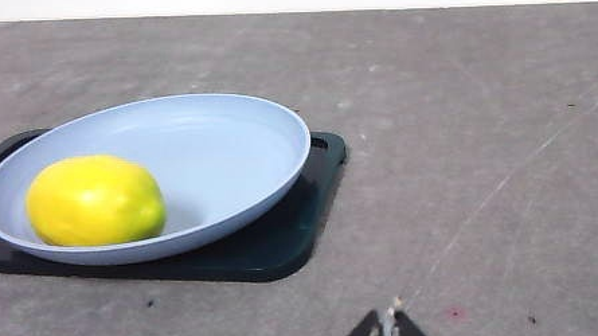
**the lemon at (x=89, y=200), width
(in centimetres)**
7

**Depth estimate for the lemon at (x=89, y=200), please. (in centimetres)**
31

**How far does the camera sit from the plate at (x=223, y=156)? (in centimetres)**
43

